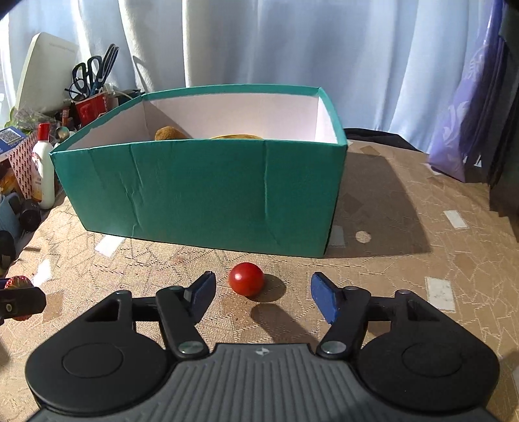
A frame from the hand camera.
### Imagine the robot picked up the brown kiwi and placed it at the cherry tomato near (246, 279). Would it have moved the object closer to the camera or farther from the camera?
closer

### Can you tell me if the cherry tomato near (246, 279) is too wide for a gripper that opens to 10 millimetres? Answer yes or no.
yes

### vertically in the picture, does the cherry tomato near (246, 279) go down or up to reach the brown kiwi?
up

